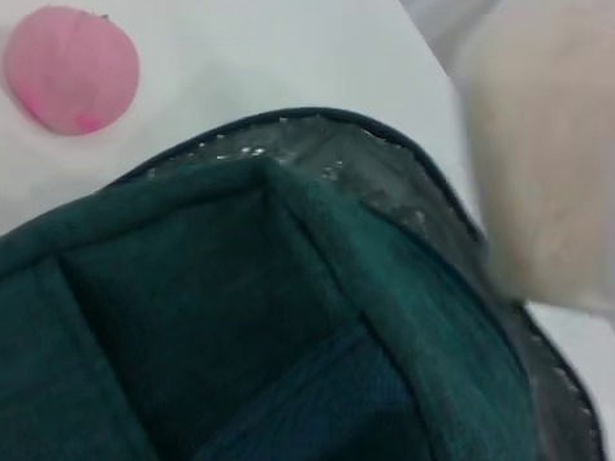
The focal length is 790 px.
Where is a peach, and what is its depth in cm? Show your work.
Position in the image: (73, 69)
Edge pixels: (4, 53), (136, 91)
Size in pixels = sqrt((136 - 4)**2 + (91 - 53)**2) = 137 px
True size ~ 6.8 cm
Depth = focal length * true size / size in pixels = 790 * 6.8 / 137 = 39.2 cm
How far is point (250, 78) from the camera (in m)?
0.552
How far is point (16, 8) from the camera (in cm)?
43.1
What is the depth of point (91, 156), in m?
0.417
